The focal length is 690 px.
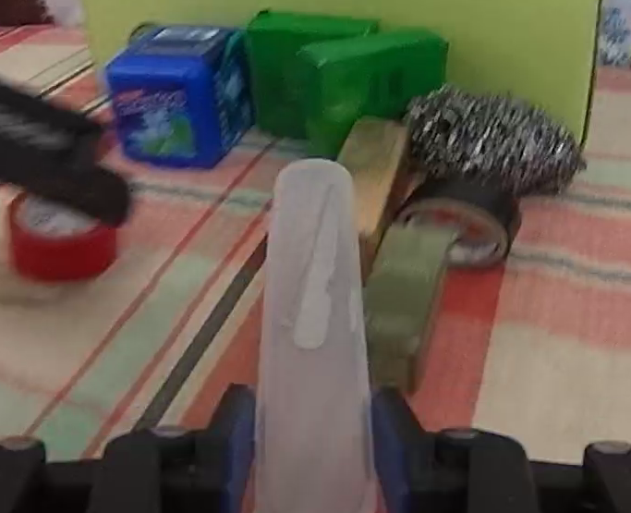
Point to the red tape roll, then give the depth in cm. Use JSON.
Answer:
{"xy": [59, 238], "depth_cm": 24.9}

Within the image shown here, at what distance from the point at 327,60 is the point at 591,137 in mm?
154

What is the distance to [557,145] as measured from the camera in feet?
0.897

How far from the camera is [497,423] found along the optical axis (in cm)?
19.8

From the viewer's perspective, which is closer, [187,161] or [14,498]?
[14,498]

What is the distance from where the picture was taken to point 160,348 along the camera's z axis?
228 mm

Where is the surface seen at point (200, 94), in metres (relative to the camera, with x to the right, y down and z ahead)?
(-0.051, -0.073, 0.300)

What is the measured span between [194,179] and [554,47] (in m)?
0.177

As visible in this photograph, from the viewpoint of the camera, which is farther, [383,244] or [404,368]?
[383,244]

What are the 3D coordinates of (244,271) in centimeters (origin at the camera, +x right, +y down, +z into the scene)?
(-2.7, 0.6, 26.0)

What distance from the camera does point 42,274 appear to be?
254mm

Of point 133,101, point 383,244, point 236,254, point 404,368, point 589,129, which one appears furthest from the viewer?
point 589,129

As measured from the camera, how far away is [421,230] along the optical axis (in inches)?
9.41

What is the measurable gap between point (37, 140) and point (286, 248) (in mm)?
66

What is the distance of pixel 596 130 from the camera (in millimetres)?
340

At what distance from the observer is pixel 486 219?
242 mm

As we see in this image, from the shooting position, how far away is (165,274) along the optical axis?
10.27 inches

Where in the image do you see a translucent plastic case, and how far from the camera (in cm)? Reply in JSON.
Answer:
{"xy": [313, 331], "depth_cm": 14.5}

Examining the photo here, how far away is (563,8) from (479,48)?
0.144ft
